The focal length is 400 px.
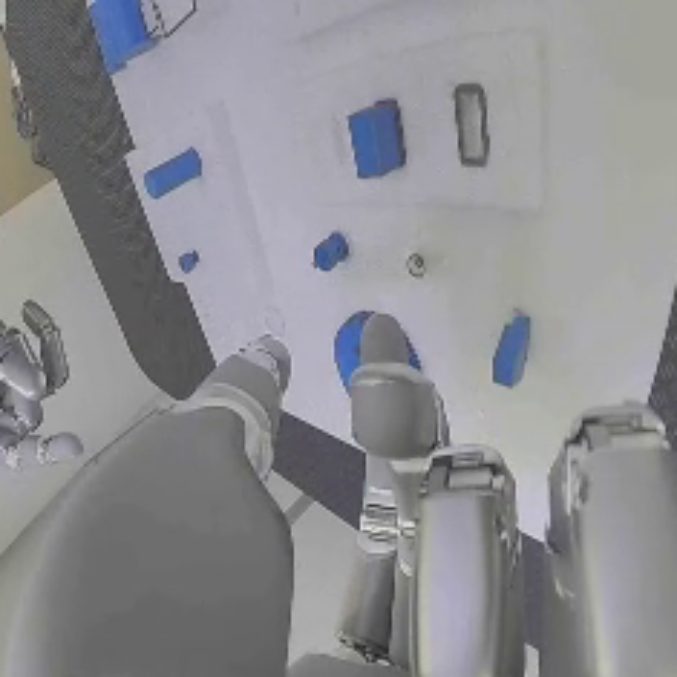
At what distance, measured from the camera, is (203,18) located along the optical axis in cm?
19.5

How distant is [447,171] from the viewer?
0.489 ft

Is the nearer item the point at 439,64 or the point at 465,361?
the point at 439,64

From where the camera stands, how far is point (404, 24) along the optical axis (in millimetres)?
136

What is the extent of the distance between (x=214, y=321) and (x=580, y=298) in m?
0.306

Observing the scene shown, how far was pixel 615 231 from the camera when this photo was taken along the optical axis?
12.1 cm

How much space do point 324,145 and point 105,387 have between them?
1557 mm

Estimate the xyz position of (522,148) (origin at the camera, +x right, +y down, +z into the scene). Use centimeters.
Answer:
(6.4, -5.5, 12.6)

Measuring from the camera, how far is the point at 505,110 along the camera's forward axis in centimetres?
12.4

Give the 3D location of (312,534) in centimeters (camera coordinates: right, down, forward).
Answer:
(-7.5, 45.3, 107.2)

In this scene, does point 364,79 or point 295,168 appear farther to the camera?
point 295,168

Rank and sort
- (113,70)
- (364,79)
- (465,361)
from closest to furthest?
1. (364,79)
2. (465,361)
3. (113,70)

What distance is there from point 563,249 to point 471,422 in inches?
3.91

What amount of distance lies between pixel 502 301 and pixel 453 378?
51mm

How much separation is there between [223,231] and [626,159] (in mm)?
233

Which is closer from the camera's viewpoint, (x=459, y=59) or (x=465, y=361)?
(x=459, y=59)

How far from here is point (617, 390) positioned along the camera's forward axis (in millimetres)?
143

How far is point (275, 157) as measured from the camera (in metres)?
0.214

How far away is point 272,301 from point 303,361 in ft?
0.146

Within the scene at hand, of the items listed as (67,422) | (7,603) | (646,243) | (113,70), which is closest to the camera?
(646,243)

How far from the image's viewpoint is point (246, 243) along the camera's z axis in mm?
257

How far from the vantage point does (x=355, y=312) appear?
0.771 feet

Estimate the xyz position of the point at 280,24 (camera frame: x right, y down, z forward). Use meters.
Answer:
(-0.025, -0.120, 0.167)
